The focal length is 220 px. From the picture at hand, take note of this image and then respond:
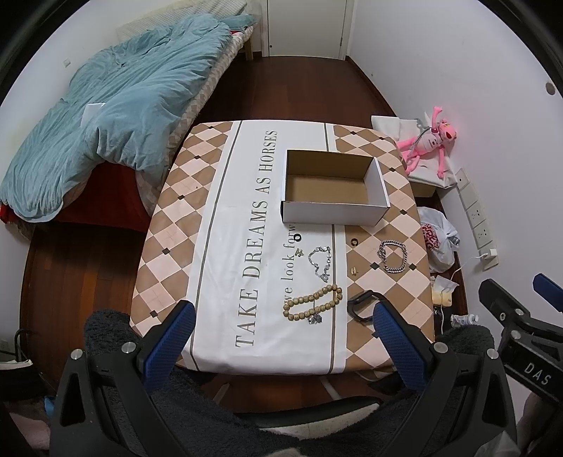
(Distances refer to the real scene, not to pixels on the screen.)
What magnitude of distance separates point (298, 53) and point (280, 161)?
226.6 cm

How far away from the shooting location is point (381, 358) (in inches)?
11.36

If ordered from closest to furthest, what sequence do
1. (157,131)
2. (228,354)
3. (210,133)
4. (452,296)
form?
1. (228,354)
2. (157,131)
3. (210,133)
4. (452,296)

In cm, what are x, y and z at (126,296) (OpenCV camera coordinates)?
(-69.4, 25.9, 75.6)

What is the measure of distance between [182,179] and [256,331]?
0.353m

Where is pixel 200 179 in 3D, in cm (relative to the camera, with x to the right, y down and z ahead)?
(-17.8, -12.8, 43.2)

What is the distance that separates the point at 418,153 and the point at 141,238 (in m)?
1.364

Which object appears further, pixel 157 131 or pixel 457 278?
pixel 457 278

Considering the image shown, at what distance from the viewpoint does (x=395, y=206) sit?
15.98 inches

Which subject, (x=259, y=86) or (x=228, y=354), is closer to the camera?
(x=228, y=354)

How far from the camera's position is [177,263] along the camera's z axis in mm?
355

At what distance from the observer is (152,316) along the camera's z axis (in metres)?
0.312

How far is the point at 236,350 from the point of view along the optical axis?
0.978 ft

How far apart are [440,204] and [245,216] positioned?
0.967m

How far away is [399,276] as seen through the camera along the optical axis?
34.6 centimetres

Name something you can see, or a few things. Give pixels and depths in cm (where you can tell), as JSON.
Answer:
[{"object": "teal duvet", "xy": [116, 105]}, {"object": "black band", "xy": [359, 306]}, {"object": "wooden bead bracelet", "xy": [311, 302]}, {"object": "thick silver chain bracelet", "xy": [393, 257]}, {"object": "open white cardboard box", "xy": [334, 190], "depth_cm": 41.7}, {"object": "thin silver bracelet", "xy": [321, 262]}]

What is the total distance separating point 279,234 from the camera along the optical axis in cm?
37.9

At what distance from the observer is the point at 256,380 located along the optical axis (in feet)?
2.083
